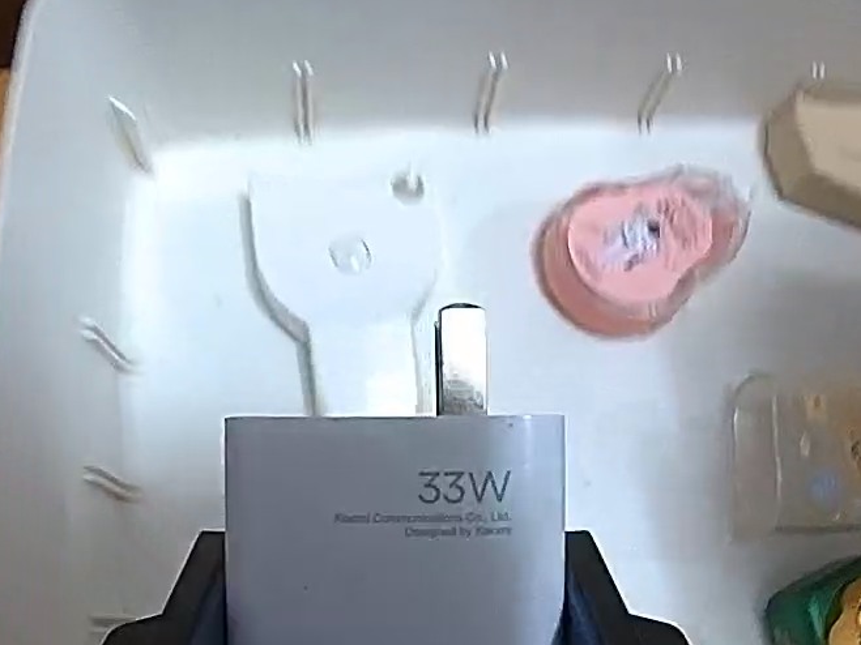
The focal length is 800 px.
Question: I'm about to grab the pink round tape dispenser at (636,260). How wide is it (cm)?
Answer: 4.5 centimetres.

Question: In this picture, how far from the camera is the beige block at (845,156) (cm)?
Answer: 23.6 centimetres.

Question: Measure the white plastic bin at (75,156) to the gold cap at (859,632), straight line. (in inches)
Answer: 9.3 inches.

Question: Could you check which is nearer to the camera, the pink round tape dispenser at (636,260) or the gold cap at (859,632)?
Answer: The gold cap.

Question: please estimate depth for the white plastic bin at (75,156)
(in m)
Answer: 0.190 metres.

